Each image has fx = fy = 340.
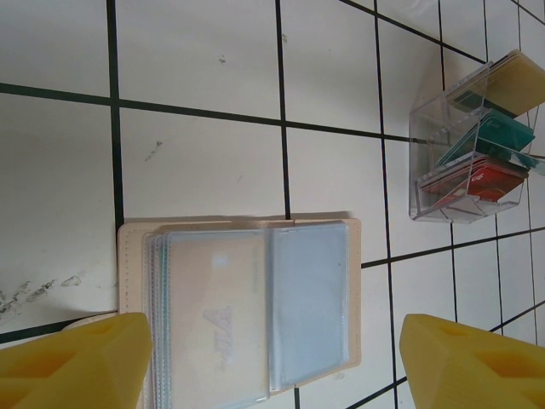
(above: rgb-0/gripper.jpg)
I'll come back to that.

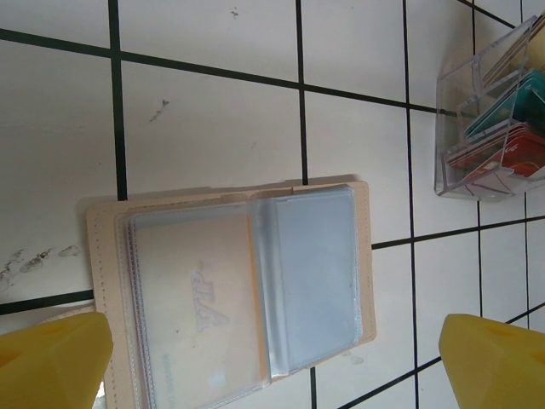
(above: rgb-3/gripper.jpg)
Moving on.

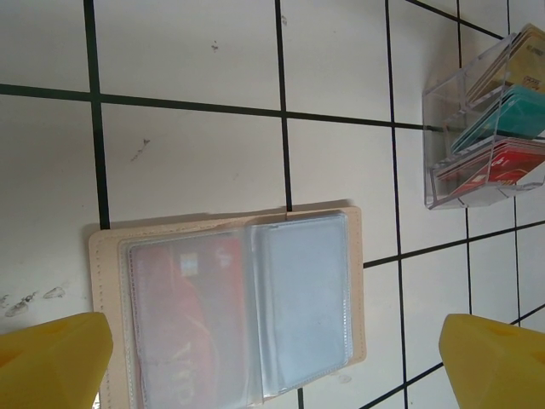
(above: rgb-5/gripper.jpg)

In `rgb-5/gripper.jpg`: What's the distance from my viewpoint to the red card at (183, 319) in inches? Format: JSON {"result_in": 6.3}
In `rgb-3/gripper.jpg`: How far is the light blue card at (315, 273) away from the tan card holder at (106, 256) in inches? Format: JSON {"result_in": 4.3}
